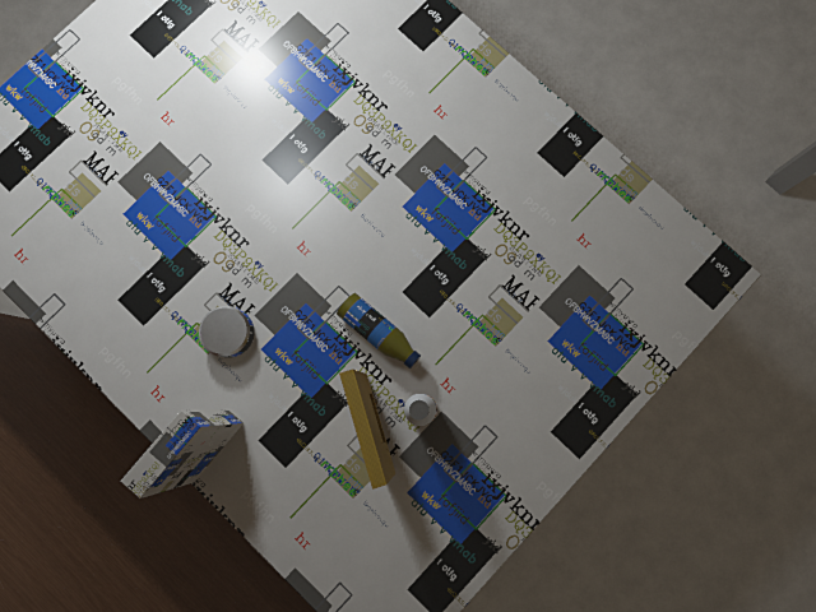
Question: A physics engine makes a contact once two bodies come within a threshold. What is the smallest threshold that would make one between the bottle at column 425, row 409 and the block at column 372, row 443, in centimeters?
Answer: 4.8 cm

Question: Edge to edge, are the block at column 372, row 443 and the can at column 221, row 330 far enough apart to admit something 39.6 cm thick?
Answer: no

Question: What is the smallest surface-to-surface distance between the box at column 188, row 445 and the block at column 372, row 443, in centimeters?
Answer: 19.9 cm

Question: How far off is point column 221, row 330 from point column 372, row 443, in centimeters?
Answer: 34.5 cm

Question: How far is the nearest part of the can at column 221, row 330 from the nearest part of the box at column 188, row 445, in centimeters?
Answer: 8.6 cm

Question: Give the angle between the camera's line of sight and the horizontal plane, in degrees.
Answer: 81 degrees

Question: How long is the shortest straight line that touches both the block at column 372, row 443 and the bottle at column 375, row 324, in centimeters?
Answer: 4.3 cm

